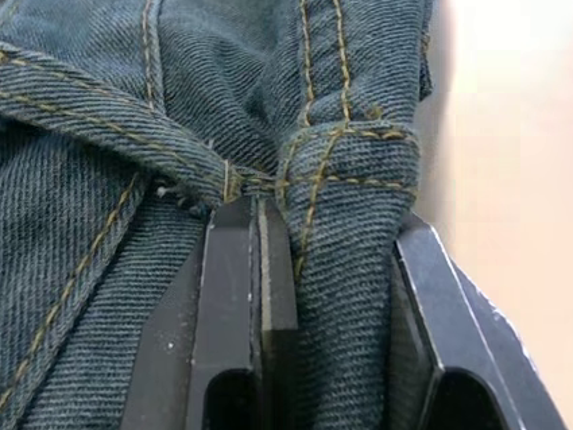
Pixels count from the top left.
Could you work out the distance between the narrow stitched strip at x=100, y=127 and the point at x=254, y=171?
I get 2.8 centimetres.
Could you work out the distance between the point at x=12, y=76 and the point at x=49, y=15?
I get 4.9 centimetres.
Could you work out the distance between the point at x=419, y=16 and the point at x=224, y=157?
I get 4.7 centimetres.
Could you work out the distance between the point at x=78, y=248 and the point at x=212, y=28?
I get 5.8 centimetres.
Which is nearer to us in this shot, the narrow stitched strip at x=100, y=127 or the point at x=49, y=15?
The nearer one is the narrow stitched strip at x=100, y=127.
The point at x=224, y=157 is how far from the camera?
Roughly 10.1 centimetres.
